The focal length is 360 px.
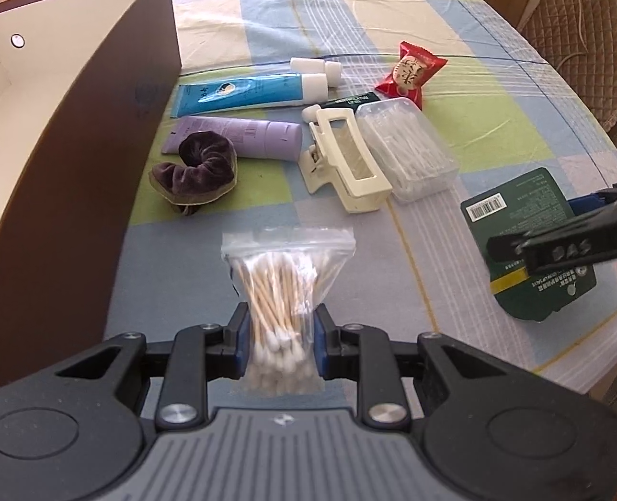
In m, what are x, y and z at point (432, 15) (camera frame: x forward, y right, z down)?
(0.418, 0.190, -0.339)

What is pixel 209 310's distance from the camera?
21.7cm

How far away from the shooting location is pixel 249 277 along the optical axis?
0.152m

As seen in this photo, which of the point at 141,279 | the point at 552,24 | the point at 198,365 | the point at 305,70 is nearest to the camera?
the point at 198,365

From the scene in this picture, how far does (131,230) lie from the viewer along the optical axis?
234 millimetres

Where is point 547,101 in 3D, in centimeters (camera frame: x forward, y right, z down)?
(36.0, 31.8, -18.6)

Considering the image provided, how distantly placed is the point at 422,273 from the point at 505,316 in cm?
7.4

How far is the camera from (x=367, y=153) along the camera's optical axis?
248mm

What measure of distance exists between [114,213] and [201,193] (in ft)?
0.203

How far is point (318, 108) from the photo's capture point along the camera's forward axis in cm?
28.5

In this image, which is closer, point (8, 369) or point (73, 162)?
point (8, 369)

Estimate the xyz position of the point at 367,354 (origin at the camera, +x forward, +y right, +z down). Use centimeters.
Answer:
(8.8, 1.5, 2.7)

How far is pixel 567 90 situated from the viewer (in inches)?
15.13

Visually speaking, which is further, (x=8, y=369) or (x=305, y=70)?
(x=305, y=70)

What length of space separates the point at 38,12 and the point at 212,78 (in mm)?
211

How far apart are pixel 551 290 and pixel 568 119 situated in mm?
298

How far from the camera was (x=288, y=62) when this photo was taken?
0.332 m

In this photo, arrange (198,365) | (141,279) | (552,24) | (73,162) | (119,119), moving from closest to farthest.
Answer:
(198,365), (73,162), (119,119), (141,279), (552,24)

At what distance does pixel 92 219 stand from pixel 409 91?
0.952ft

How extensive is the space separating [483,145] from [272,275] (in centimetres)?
26.5

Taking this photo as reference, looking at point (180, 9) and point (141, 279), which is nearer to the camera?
point (141, 279)

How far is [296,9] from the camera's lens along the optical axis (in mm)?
384

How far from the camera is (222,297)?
221mm
